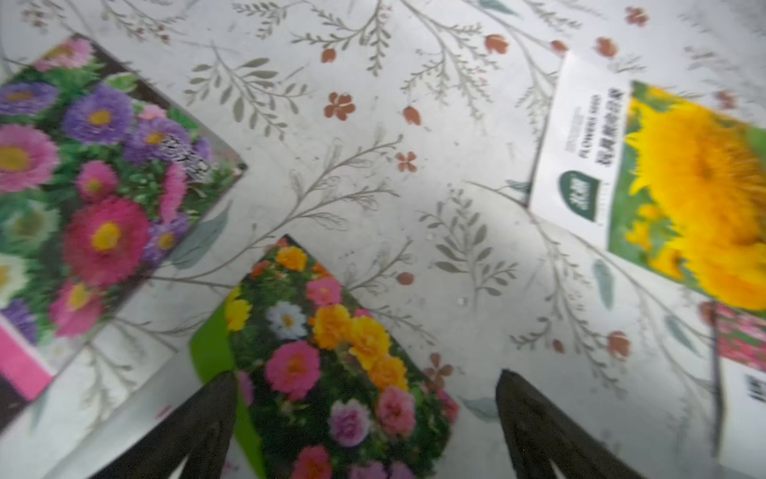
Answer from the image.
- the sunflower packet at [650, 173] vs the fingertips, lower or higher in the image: higher
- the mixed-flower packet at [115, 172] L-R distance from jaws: left 11.6 centimeters
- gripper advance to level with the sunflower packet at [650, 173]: 8.9 centimeters
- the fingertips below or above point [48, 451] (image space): above
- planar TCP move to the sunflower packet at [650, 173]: right 15.8 centimeters, up 4.9 centimeters
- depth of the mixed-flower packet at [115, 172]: 12.1 centimeters
